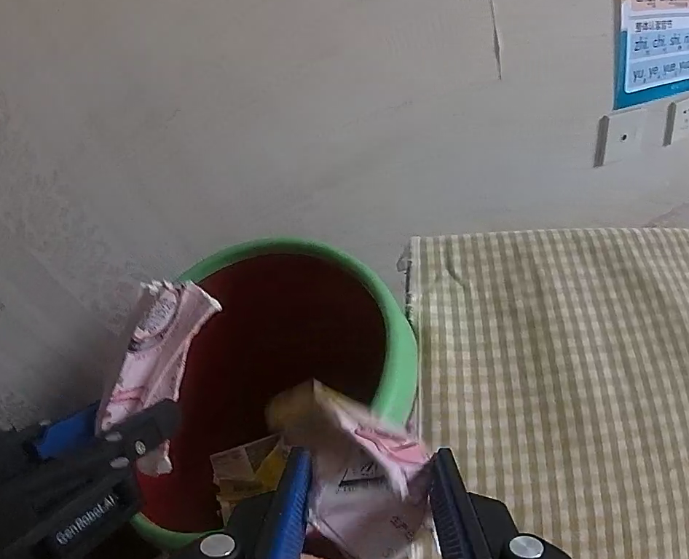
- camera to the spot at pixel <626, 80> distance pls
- 19.3 inches
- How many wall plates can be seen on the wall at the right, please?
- Two wall plates
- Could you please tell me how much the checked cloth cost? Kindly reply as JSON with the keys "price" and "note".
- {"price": null, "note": "Sorry, the price of the cloth can't be told from the photo."}
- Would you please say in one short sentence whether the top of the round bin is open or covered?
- The top of the bin is open.
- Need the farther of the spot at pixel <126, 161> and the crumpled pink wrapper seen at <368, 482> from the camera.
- The spot at pixel <126, 161>
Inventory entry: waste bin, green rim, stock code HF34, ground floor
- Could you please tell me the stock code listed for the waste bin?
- Stock code HF34
